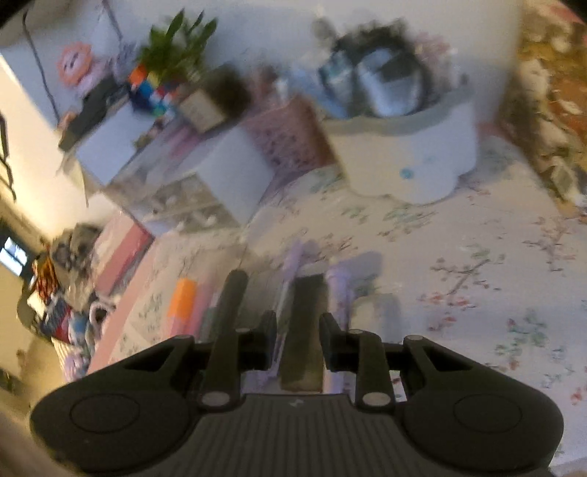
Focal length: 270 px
**Question:** What's the camera's distance to point (409, 241) (cm)?
**Answer:** Approx. 20.9 cm.

**Question:** What's the camera's distance to point (197, 261) (cm)?
**Answer:** Approx. 33.2 cm.

**Question:** What's the camera's distance to point (399, 156) (cm)?
**Answer:** Approx. 18.9 cm.

**Question:** What's the camera's distance to point (431, 315) (cm)?
**Answer:** Approx. 16.4 cm.

